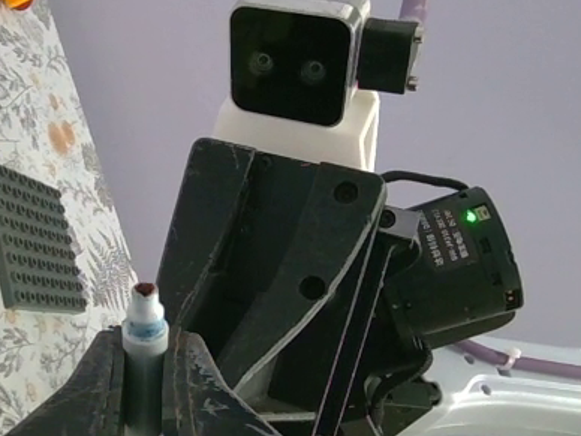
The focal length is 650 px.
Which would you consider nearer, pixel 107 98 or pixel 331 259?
pixel 331 259

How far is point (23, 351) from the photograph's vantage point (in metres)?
0.474

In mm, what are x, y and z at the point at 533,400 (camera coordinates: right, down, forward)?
(136, 105, 393)

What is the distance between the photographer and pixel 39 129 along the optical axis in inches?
25.29

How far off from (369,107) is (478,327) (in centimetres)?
12.5

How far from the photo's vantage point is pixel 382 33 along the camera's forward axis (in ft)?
0.729

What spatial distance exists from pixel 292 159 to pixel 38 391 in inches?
14.27

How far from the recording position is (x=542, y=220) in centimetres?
81.6

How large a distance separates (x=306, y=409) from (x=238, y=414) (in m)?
0.116

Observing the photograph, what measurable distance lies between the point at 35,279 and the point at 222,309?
0.362m

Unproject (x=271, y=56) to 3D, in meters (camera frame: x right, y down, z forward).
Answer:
(-0.007, -0.054, 0.224)

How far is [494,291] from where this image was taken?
0.282 metres

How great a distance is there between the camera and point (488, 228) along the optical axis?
28.6cm

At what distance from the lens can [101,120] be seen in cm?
84.2

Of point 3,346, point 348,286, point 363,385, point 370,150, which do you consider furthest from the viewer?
point 3,346

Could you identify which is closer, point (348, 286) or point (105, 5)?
point (348, 286)

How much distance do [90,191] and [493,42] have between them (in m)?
0.496

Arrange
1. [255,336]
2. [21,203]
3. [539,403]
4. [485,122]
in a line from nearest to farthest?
[255,336]
[539,403]
[21,203]
[485,122]

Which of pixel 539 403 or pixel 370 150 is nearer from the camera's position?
pixel 370 150

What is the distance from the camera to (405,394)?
34.4cm

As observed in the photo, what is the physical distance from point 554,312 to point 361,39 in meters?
0.680

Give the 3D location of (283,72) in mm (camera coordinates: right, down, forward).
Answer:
(-3, -49, 226)

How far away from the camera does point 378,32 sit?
0.222 meters
